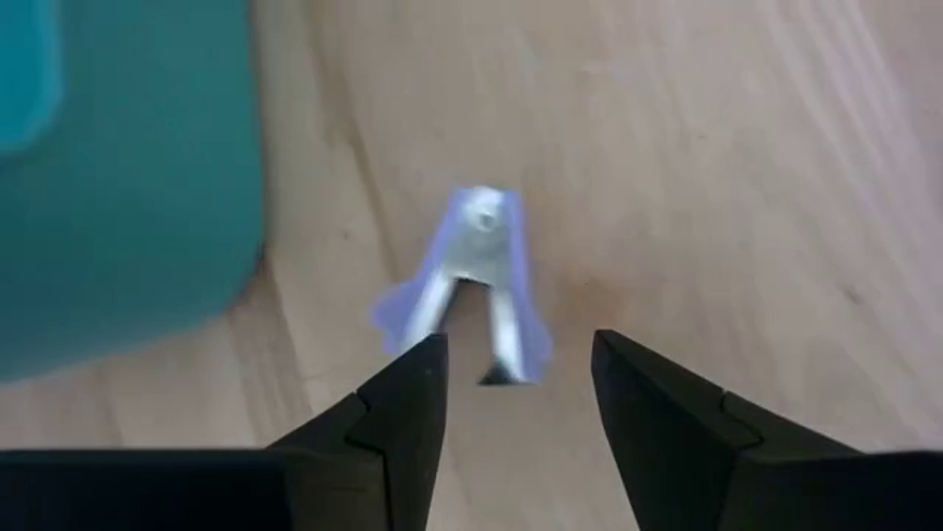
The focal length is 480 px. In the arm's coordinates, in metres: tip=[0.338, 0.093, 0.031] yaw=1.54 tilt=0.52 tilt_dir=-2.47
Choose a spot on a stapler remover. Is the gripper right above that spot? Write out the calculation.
Stapler remover: at (478, 275)
Spot straight below the gripper: (543, 339)
Gap right in the image ≈ -0.018 m
Gap up in the image ≈ 0.017 m
Image right, in the arm's axes = (cos(yaw), sin(yaw)) = (cos(1.54), sin(1.54)) = (0.031, 1.000)
Image up, in the arm's axes = (-sin(yaw), cos(yaw)) = (-1.000, 0.031)
Move = gap right × image right + gap up × image up = -0.018 × (0.031, 1.000) + 0.017 × (-1.000, 0.031) = (-0.018, -0.017) m
Goal = tip + move = (0.338, 0.093) + (-0.018, -0.017) = (0.320, 0.076) m
Distance to move = √((-0.018)² + (-0.017)²) = 0.025 m
Lined up (within 0.02 m)? 0.025 ≥ 0.02, so no
